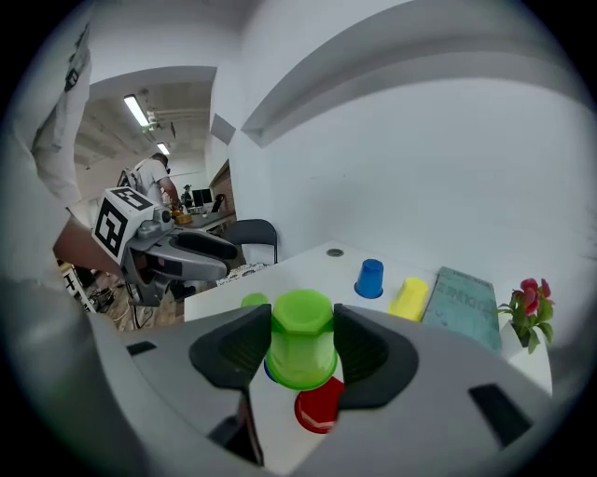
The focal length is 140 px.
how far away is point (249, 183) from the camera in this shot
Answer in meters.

The depth is 1.012 m.

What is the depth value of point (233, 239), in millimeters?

Approximately 1026 mm.

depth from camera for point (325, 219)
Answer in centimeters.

Approximately 66.5 cm.

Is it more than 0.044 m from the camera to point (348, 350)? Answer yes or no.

Yes

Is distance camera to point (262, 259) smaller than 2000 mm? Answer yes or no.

Yes

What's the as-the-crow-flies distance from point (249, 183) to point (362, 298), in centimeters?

I get 105.9 cm.

